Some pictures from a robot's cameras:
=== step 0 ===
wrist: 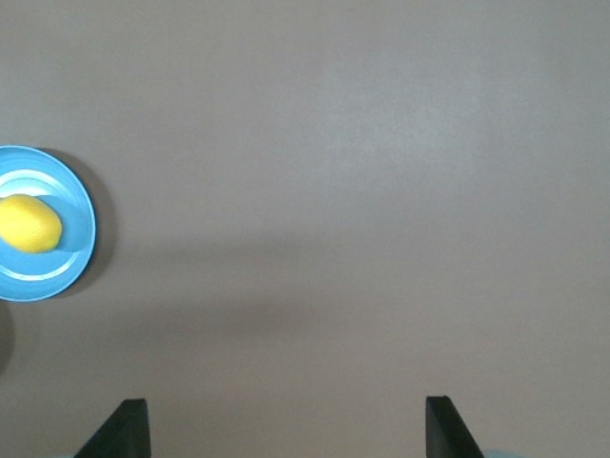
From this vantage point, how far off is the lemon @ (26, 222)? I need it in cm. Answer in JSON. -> {"estimate_cm": 55.6}
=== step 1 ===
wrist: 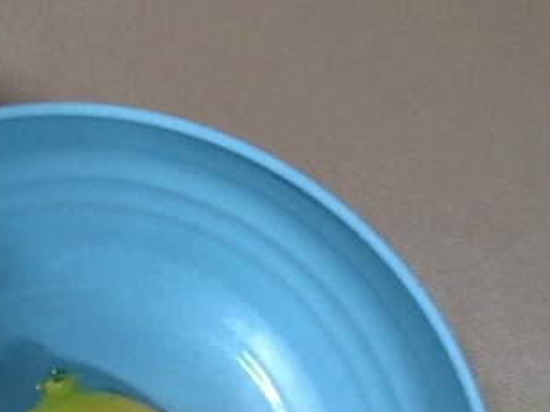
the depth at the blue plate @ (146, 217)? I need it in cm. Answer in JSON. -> {"estimate_cm": 15.8}
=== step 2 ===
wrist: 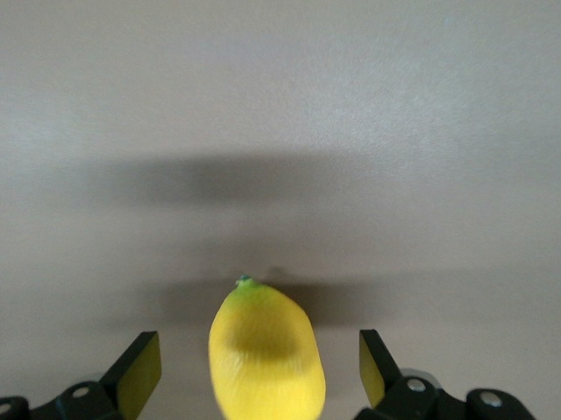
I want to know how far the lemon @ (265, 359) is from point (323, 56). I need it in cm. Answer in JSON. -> {"estimate_cm": 16.0}
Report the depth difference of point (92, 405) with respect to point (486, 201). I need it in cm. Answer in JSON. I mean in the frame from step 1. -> {"estimate_cm": -4.7}
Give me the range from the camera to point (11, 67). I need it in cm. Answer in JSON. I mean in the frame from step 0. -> {"estimate_cm": 59.8}
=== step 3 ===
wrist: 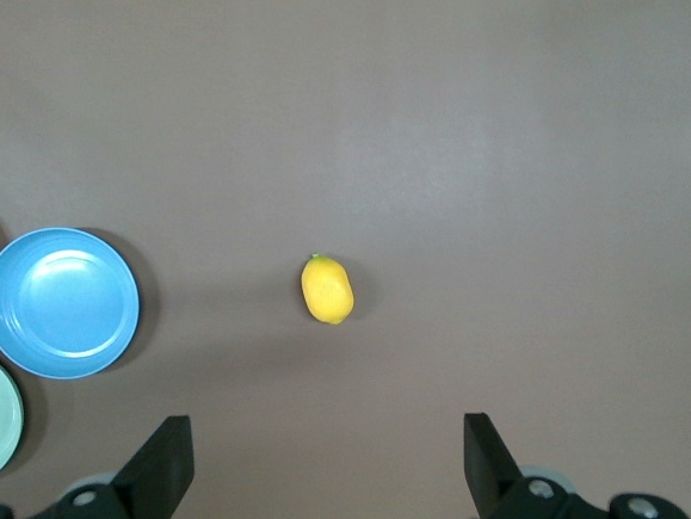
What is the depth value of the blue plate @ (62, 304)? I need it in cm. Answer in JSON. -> {"estimate_cm": 61.3}
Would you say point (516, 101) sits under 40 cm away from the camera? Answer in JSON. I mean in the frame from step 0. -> {"estimate": false}
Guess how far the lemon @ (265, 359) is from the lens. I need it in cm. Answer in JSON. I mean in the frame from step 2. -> {"estimate_cm": 16.1}
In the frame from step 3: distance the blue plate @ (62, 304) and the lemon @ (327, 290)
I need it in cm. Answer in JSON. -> {"estimate_cm": 35.3}
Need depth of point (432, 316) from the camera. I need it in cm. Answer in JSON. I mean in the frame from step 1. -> {"estimate_cm": 15.3}
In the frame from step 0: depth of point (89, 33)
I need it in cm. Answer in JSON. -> {"estimate_cm": 58.9}
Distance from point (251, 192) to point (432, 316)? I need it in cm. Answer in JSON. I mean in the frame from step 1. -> {"estimate_cm": 4.7}
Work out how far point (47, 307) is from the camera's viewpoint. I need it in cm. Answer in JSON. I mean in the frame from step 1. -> {"estimate_cm": 16.0}
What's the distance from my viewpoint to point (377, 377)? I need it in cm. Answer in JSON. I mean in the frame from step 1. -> {"estimate_cm": 16.0}
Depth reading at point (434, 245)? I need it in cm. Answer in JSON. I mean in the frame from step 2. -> {"estimate_cm": 20.1}
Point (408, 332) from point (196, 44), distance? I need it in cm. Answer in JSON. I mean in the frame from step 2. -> {"estimate_cm": 21.4}
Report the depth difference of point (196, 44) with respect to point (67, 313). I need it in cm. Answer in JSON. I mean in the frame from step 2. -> {"estimate_cm": -4.1}
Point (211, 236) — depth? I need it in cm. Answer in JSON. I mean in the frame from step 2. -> {"estimate_cm": 21.0}
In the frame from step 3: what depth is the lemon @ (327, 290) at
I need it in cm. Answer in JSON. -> {"estimate_cm": 56.7}
